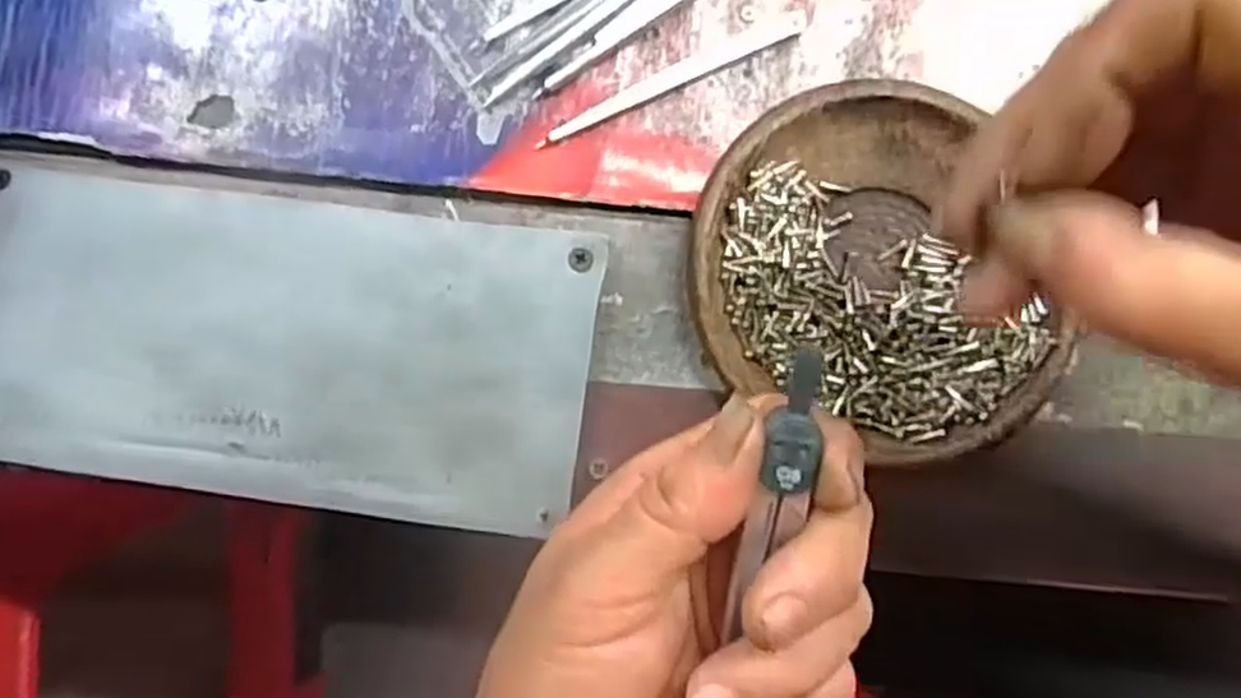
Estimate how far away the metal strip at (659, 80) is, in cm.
29.0
